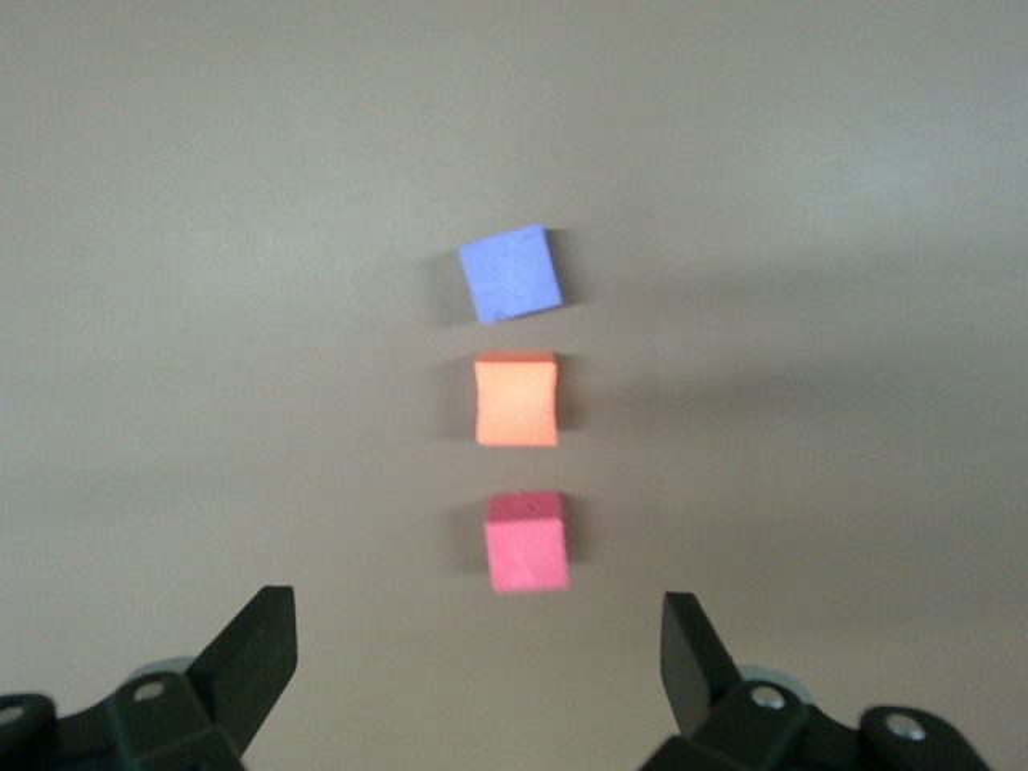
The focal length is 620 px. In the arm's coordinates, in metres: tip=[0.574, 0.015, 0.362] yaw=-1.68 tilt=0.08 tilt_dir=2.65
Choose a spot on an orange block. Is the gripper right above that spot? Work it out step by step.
Orange block: pixel (516, 381)
Spot straight below the gripper: (518, 405)
Error right in the image ≈ -0.001 m
Error up in the image ≈ 0.019 m
Image right, in the arm's axes = (cos(yaw), sin(yaw)) = (cos(-1.68), sin(-1.68)) = (-0.109, -0.994)
Image up, in the arm's axes = (-sin(yaw), cos(yaw)) = (0.994, -0.109)
Move = error right × image right + error up × image up = -0.001 × (-0.109, -0.994) + 0.019 × (0.994, -0.109) = (0.019, -0.001) m
Goal = tip + move = (0.574, 0.015) + (0.019, -0.001) = (0.593, 0.014) m
Distance to move = √(0.019² + (-0.001)²) = 0.019 m
Lined up (within 0.02 m)? 0.019 < 0.02, so yes
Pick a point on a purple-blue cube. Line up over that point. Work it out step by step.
Purple-blue cube: pixel (508, 265)
Spot straight below the gripper: (518, 405)
Error right in the image ≈ -0.005 m
Error up in the image ≈ 0.105 m
Image right, in the arm's axes = (cos(yaw), sin(yaw)) = (cos(-1.68), sin(-1.68)) = (-0.109, -0.994)
Image up, in the arm's axes = (-sin(yaw), cos(yaw)) = (0.994, -0.109)
Move = error right × image right + error up × image up = -0.005 × (-0.109, -0.994) + 0.105 × (0.994, -0.109) = (0.105, -0.006) m
Goal = tip + move = (0.574, 0.015) + (0.105, -0.006) = (0.679, 0.009) m
Distance to move = √(0.105² + (-0.006)²) = 0.105 m
Lined up before the move (within 0.02 m)? 0.105 ≥ 0.02, so no
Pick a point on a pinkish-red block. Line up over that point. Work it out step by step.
Pinkish-red block: pixel (526, 550)
Spot straight below the gripper: (518, 405)
Error right in the image ≈ 0.005 m
Error up in the image ≈ -0.115 m
Image right, in the arm's axes = (cos(yaw), sin(yaw)) = (cos(-1.68), sin(-1.68)) = (-0.109, -0.994)
Image up, in the arm's axes = (-sin(yaw), cos(yaw)) = (0.994, -0.109)
Move = error right × image right + error up × image up = 0.005 × (-0.109, -0.994) + (-0.115) × (0.994, -0.109) = (-0.115, 0.008) m
Goal = tip + move = (0.574, 0.015) + (-0.115, 0.008) = (0.459, 0.023) m
Distance to move = √((-0.115)² + 0.008²) = 0.115 m
Lined up before the move (within 0.02 m)? 0.115 ≥ 0.02, so no
